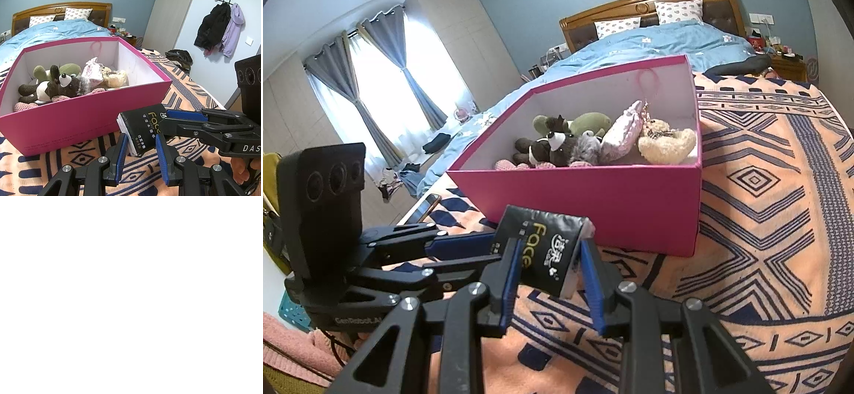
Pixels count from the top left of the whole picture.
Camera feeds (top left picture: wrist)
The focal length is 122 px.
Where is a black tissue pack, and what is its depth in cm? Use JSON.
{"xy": [144, 128], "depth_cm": 12.8}
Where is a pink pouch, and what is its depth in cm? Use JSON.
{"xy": [92, 71], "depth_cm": 25.5}
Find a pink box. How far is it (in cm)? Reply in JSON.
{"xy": [62, 122], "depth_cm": 13.4}
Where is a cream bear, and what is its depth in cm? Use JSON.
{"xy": [114, 76], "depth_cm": 27.0}
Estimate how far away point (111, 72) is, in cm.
30.8
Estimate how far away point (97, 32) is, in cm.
122.7
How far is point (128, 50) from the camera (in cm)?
30.7
